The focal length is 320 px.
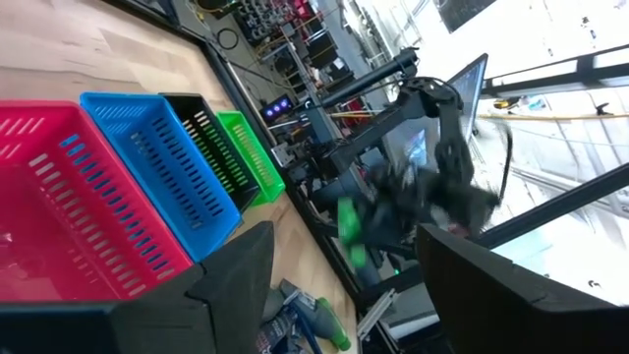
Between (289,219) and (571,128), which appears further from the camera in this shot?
(571,128)

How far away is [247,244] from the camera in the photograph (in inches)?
3.35

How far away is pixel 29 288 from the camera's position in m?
0.17

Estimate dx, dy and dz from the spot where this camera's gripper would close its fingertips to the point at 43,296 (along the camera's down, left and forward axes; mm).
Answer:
(47, 165, 69)

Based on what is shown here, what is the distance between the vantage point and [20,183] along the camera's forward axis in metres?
0.20

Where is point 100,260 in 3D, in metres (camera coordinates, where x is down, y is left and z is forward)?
(0.054, 0.144, 0.210)

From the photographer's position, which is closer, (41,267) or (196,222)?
(41,267)

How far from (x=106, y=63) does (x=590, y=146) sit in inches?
131.48

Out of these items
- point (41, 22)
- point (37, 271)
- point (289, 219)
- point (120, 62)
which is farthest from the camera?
point (289, 219)

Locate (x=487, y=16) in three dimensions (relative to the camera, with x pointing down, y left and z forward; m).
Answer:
(-1.411, -1.478, 2.726)

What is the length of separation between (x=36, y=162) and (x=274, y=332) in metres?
0.26

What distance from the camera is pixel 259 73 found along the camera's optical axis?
342.6cm

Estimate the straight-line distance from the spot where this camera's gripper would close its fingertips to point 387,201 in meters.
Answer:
0.39

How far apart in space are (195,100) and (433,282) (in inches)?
14.31

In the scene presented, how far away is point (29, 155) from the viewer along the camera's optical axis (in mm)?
197

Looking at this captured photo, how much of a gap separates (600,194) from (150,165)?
0.82m

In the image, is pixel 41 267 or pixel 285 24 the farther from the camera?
pixel 285 24

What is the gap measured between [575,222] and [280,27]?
3501mm

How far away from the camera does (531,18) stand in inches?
92.53

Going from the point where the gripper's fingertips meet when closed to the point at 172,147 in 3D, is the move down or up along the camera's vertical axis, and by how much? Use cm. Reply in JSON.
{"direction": "up", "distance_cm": 5.1}

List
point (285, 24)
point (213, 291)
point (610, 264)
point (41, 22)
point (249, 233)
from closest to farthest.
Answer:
point (213, 291), point (249, 233), point (41, 22), point (610, 264), point (285, 24)

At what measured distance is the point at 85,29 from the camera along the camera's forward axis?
1.107 feet

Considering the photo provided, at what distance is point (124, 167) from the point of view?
0.20 meters

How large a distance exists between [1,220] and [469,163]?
52.4 cm

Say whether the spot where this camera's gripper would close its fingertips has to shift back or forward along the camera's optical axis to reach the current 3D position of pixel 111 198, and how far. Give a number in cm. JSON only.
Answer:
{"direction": "forward", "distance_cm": 9.5}

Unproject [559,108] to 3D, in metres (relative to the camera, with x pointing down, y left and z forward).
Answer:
(-0.613, -2.105, 2.731)

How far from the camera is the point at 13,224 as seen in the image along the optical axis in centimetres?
18.2
